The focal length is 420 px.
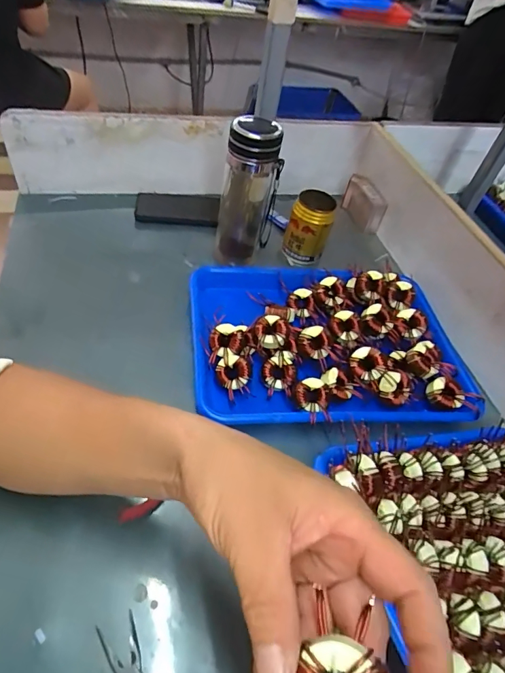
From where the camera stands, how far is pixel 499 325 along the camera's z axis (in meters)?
0.54

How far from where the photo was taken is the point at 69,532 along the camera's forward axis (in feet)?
1.17

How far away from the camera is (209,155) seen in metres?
0.73

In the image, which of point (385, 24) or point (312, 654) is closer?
point (312, 654)

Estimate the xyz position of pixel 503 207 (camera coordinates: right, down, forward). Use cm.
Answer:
(47.5, -24.2, 86.8)

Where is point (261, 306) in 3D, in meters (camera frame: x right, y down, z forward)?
(0.010, -0.037, 0.556)

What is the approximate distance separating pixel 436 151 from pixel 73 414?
0.83 meters

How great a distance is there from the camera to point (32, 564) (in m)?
0.33

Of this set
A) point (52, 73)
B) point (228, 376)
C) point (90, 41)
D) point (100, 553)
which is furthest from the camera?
point (90, 41)

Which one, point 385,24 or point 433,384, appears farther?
point 385,24

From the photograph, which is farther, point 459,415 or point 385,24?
point 385,24

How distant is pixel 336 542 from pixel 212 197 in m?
0.67

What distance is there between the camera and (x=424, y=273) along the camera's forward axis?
2.079ft

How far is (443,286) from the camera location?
60.9 centimetres

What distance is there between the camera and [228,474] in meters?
0.21

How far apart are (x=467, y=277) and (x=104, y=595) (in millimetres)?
542

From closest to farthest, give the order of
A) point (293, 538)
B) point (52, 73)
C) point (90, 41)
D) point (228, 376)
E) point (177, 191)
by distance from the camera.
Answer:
point (293, 538)
point (228, 376)
point (177, 191)
point (52, 73)
point (90, 41)

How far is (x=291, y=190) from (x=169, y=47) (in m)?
2.03

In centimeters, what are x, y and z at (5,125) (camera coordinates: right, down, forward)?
(-37.7, -32.1, 62.7)

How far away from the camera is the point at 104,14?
77.16 inches

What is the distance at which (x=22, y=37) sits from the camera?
163.9cm

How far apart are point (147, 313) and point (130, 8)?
195.4 centimetres

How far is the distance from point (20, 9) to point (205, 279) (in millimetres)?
1580
